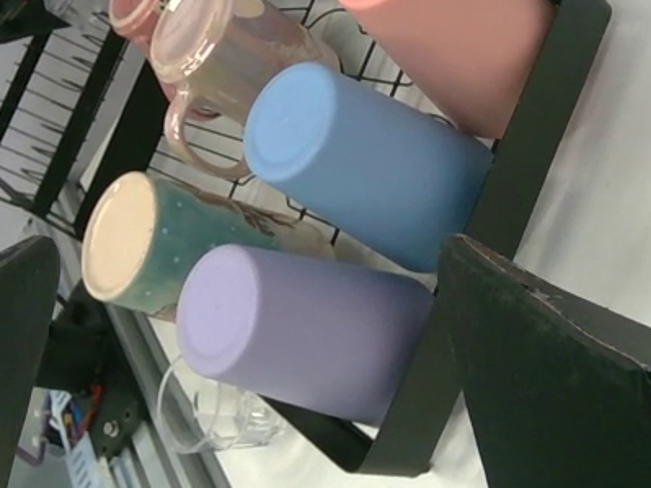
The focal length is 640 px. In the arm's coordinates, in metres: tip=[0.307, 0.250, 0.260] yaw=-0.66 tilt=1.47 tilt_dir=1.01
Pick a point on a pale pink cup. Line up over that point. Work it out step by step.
Pale pink cup: at (442, 4)
Spot straight below the gripper: (612, 399)
Error right in the picture ≈ 0.014 m, after correcting for the viewing angle (in raw pixels, the point is left of the landing spot)
Error up in the picture ≈ 0.149 m
Picture right, in the arm's axes = (cos(yaw), sin(yaw)) = (cos(-0.66), sin(-0.66)) = (0.790, -0.613)
Picture up, in the arm's axes = (-sin(yaw), cos(yaw)) = (0.613, 0.790)
Move = error right * picture right + error up * picture up = 0.014 * (0.790, -0.613) + 0.149 * (0.613, 0.790) = (0.102, 0.109) m
Goal = tip + move = (0.307, 0.250) + (0.102, 0.109) = (0.409, 0.359) m
Distance to move = sqrt(0.102^2 + 0.109^2) = 0.149 m
Already lined up (within 0.02 m)? 0.149 >= 0.02, so no
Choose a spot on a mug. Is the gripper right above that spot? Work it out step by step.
Mug: at (224, 41)
Spot straight below the gripper: (612, 399)
Error right in the picture ≈ -0.133 m
Error up in the picture ≈ 0.220 m
Picture right, in the arm's axes = (cos(yaw), sin(yaw)) = (cos(-0.66), sin(-0.66)) = (0.790, -0.613)
Picture up, in the arm's axes = (-sin(yaw), cos(yaw)) = (0.613, 0.790)
Move = error right * picture right + error up * picture up = -0.133 * (0.790, -0.613) + 0.220 * (0.613, 0.790) = (0.030, 0.255) m
Goal = tip + move = (0.307, 0.250) + (0.030, 0.255) = (0.337, 0.505) m
Distance to move = sqrt(0.030^2 + 0.255^2) = 0.257 m
Lined up (within 0.02 m)? 0.257 >= 0.02, so no
